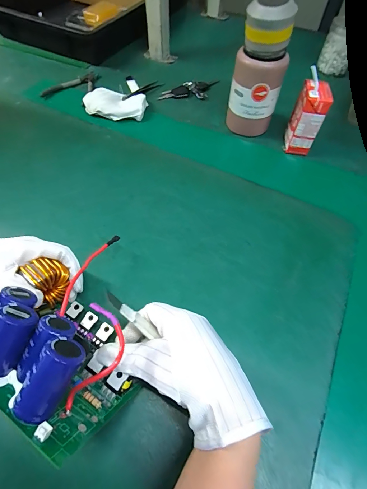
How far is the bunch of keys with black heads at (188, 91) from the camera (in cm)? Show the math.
Edges: (158, 99), (219, 81)
Physical size ≈ 15.0 cm
Apparent size = √((219 − 158)² + (99 − 81)²) = 64 px
Focal length ≈ 270 px
Depth = focal length × physical size / apparent size = 270 × 15.0 / 64 = 63.3 cm
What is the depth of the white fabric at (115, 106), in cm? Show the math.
Edges: (82, 99), (145, 110)
Physical size ≈ 13.9 cm
Apparent size = √((145 − 82)² + (110 − 99)²) = 64 px
Depth = focal length × physical size / apparent size = 270 × 13.9 / 64 = 58.6 cm
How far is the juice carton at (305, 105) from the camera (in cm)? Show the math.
Edges: (316, 69), (284, 151)
Physical size ≈ 16.1 cm
Apparent size = √((316 − 284)² + (151 − 69)²) = 88 px
Depth = focal length × physical size / apparent size = 270 × 16.1 / 88 = 49.4 cm
